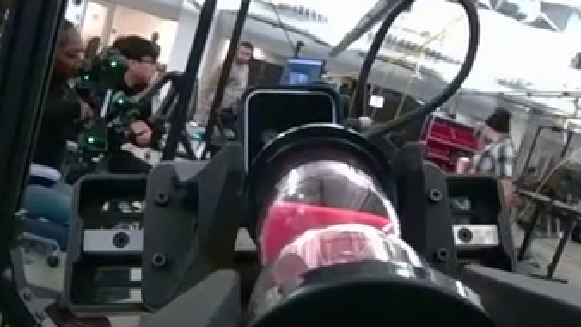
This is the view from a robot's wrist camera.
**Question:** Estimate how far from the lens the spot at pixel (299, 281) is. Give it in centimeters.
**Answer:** 7.7 cm

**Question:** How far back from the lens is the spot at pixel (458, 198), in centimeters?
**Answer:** 24.9 cm

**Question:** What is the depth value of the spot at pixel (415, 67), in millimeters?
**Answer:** 4932 mm

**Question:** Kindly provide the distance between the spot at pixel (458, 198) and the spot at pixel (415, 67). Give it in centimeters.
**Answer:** 486.7 cm

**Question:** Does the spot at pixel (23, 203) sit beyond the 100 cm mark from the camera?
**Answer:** no

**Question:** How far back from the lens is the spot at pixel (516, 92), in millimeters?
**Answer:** 5330 mm

